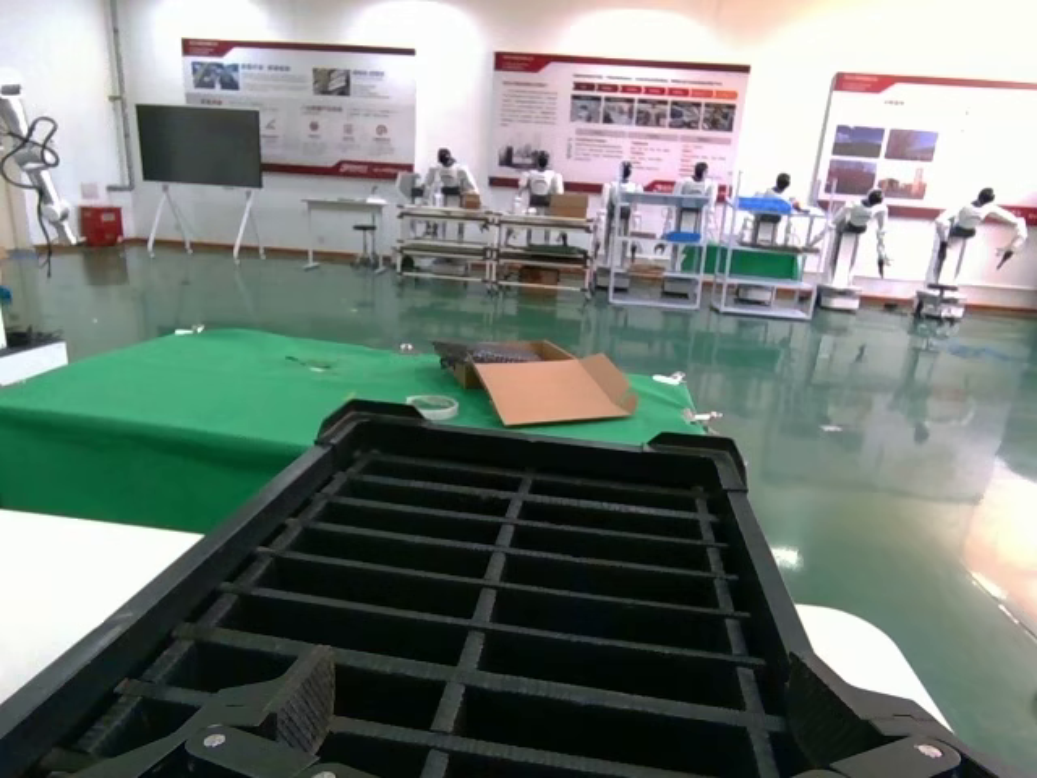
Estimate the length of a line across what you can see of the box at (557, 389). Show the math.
True size ≈ 25.4 cm
Edge pixels: (490, 395), (629, 384)
Apparent size = √((629 - 490)² + (395 - 384)²) = 139 px
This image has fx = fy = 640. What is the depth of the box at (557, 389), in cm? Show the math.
Depth = focal length · true size / apparent size = 640 · 25.4 / 139 = 116.9 cm
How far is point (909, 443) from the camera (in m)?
3.660
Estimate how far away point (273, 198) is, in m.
7.107
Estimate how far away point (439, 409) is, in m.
1.105
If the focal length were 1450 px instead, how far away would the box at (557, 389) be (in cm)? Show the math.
Depth = focal length · true size / apparent size = 1450 · 25.4 / 139 = 265.0 cm
